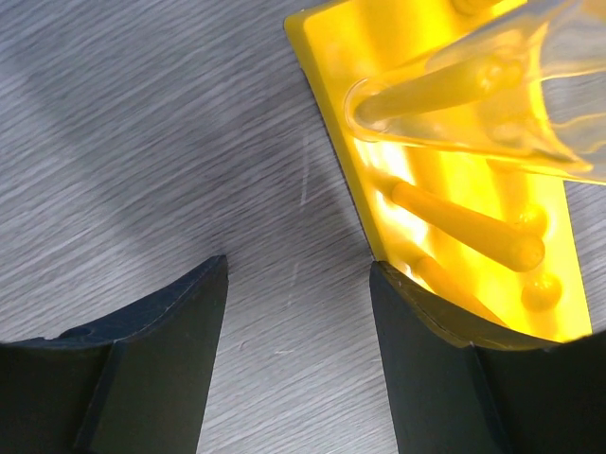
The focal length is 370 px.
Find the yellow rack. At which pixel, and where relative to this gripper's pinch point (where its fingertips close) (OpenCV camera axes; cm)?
[445, 189], offset (5.4, -3.1, -1.5)

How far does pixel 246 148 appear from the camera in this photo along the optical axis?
14.1cm

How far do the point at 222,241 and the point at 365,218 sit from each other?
58 millimetres

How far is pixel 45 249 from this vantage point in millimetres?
144

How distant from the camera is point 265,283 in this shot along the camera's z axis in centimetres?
15.6

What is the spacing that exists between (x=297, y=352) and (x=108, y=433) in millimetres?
107

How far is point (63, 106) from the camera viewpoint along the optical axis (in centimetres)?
13.1

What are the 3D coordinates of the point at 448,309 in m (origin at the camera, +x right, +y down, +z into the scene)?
(0.036, 0.021, 0.093)

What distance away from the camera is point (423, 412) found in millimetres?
85

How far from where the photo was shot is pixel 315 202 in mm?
149

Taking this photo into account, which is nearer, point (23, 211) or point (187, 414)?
point (187, 414)

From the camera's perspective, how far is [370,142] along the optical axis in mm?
129

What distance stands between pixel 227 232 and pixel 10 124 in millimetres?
86

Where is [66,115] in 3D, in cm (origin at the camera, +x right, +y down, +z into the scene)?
(-8.5, -4.0, 13.2)

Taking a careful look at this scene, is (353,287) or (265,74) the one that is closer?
(265,74)

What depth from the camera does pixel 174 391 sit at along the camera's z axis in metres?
0.091

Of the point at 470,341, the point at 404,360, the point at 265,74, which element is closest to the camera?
the point at 470,341

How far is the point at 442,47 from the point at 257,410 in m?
0.168
